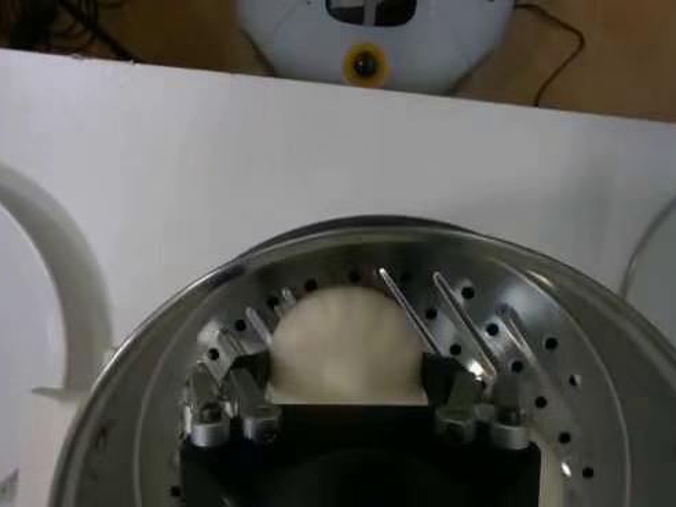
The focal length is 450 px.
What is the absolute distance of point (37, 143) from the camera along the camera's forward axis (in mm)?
387

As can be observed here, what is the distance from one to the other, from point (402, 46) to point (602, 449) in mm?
803

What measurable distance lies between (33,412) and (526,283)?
25.8cm

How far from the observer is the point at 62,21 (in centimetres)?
106.3

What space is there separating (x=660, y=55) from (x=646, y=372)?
1231 millimetres

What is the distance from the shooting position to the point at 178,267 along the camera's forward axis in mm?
397

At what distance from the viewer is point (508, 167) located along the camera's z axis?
393 millimetres

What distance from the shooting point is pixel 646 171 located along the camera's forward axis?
394 millimetres

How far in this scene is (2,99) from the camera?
0.38m

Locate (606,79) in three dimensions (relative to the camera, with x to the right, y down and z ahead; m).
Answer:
(0.654, -0.425, 1.116)

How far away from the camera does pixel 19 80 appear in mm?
383

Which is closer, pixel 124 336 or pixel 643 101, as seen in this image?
pixel 124 336

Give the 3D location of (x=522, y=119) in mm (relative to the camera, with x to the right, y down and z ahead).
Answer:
(157, -115, 390)

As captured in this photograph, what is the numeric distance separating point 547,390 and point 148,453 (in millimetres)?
228

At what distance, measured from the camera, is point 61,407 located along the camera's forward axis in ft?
0.68

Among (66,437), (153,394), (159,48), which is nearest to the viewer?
(66,437)

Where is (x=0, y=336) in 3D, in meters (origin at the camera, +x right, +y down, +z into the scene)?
(-0.307, 0.076, 0.395)

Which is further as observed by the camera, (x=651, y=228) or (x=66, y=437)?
(x=651, y=228)

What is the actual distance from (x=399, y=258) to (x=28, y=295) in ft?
1.12

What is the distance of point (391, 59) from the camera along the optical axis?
87.7 centimetres

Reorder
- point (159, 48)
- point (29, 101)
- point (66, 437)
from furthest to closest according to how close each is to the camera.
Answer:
1. point (159, 48)
2. point (29, 101)
3. point (66, 437)

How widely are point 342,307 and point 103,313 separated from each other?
0.898 ft
